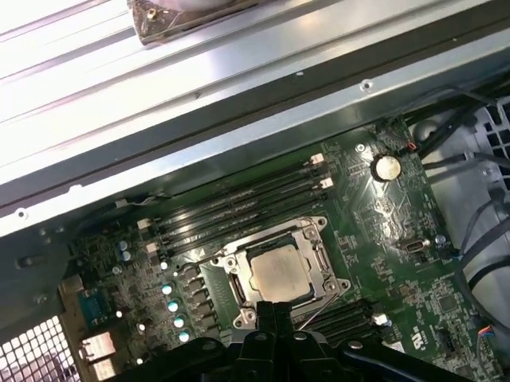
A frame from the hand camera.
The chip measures 5 centimetres across.
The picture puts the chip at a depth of 26 centimetres.
